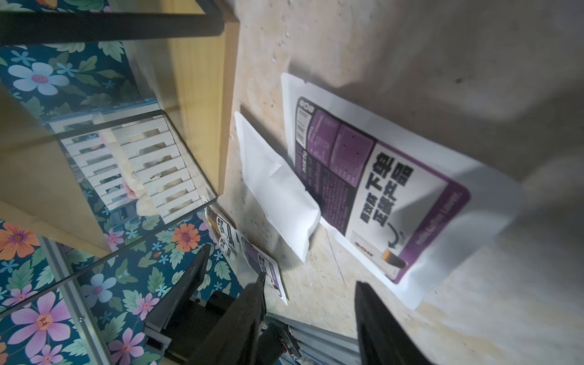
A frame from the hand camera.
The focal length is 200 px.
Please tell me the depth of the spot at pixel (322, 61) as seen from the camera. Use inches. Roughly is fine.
4 inches.
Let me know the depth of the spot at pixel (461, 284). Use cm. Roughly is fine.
11 centimetres.
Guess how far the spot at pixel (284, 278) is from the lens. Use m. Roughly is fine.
0.32 metres.
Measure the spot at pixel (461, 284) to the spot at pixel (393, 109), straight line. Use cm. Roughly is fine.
9 centimetres.
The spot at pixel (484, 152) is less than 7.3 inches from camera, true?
Yes.
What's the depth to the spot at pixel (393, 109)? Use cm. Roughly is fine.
9 centimetres.
